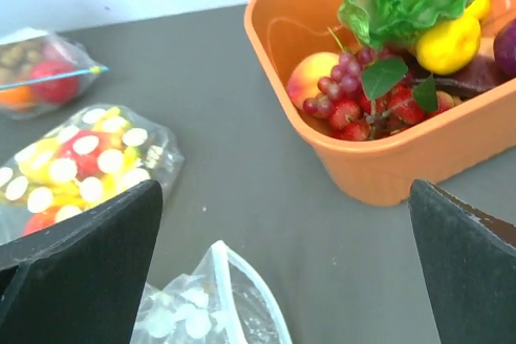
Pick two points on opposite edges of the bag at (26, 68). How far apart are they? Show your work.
Actual size ≈ 14.0 cm
Edges: (12, 33), (43, 112)
Apparent size = √((43 − 12)² + (112 − 33)²) = 85 px
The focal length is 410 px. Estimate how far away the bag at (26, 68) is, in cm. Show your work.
Depth = focal length × actual size ÷ apparent size = 410 × 14.0 ÷ 85 = 67.5 cm
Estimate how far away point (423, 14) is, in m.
0.38
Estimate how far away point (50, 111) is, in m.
0.71
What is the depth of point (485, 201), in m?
0.44
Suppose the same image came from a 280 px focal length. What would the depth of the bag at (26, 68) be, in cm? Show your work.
Depth = focal length × actual size ÷ apparent size = 280 × 14.0 ÷ 85 = 46.1 cm
